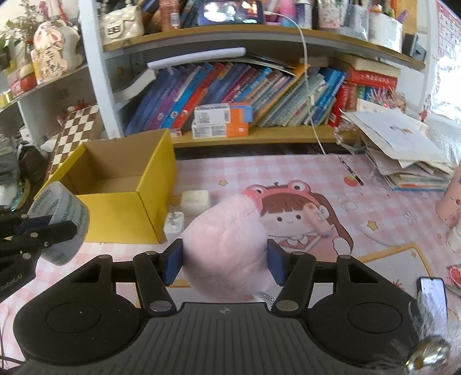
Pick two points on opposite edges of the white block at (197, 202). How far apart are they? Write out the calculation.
Physical size ≈ 5.8 cm
Edge pixels: (179, 204), (211, 202)
Size in the image = √((211 − 179)² + (204 − 202)²) = 32 px
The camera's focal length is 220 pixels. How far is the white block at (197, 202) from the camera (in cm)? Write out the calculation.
Distance from the camera = focal length × physical size ÷ size in the image = 220 × 5.8 ÷ 32 = 39.9 cm
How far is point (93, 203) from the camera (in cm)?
28.6
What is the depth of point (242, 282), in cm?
11.6
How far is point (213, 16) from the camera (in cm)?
37.1
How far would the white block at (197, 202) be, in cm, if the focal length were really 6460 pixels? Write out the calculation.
Distance from the camera = focal length × physical size ÷ size in the image = 6460 × 5.8 ÷ 32 = 1170.9 cm
